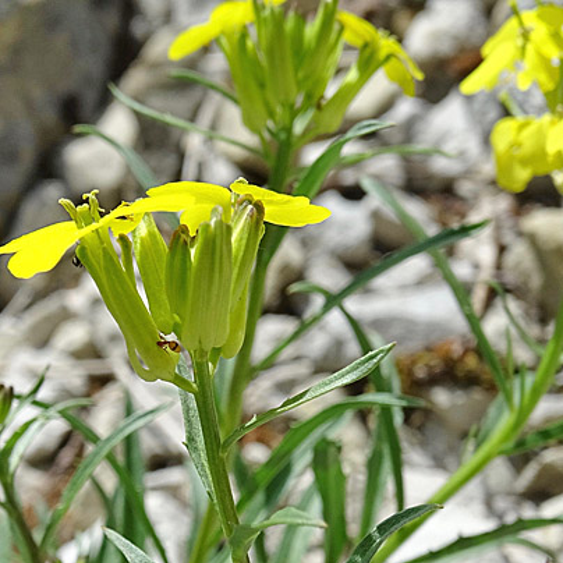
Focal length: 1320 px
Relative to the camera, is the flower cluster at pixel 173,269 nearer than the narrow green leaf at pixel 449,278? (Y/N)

Y

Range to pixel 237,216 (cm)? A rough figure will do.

13cm

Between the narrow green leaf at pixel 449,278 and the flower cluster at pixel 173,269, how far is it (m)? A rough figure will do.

0.09m

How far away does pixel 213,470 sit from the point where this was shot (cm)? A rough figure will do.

13cm

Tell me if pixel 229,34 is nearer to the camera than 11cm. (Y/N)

N

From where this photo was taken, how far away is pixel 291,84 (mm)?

185mm

